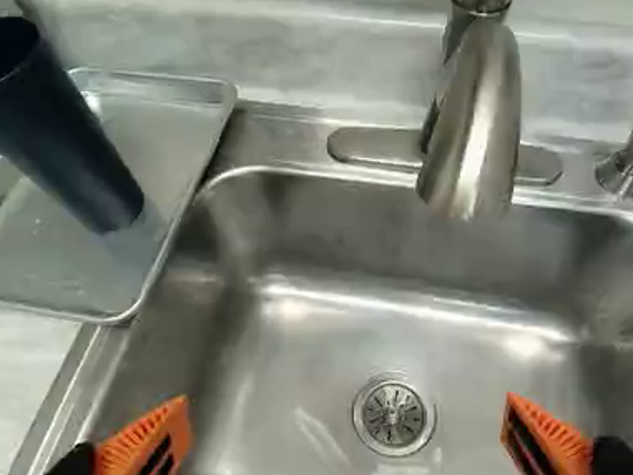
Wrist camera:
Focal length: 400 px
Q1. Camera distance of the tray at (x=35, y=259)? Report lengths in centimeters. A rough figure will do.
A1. 43 centimeters

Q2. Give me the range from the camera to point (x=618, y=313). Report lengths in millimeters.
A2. 445 millimeters

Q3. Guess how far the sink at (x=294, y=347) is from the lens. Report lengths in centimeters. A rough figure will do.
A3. 56 centimeters

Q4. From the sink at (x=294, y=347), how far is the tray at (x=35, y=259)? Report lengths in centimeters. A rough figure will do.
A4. 32 centimeters

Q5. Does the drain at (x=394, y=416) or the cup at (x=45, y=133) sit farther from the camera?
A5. the drain

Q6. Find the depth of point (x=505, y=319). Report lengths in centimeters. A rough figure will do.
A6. 55 centimeters

